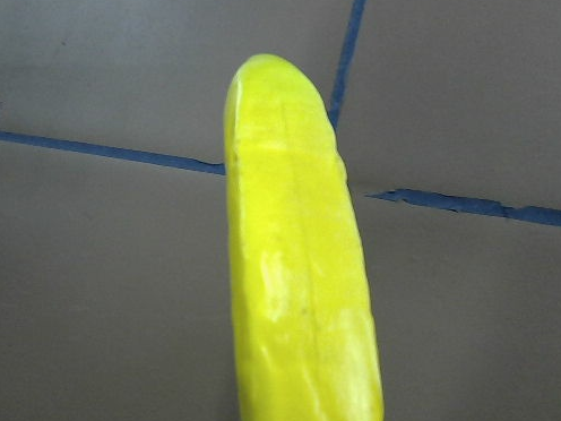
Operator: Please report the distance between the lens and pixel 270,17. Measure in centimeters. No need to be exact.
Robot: 44
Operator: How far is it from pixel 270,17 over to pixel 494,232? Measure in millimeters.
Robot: 254
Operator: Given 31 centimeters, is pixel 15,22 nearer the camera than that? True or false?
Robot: False.
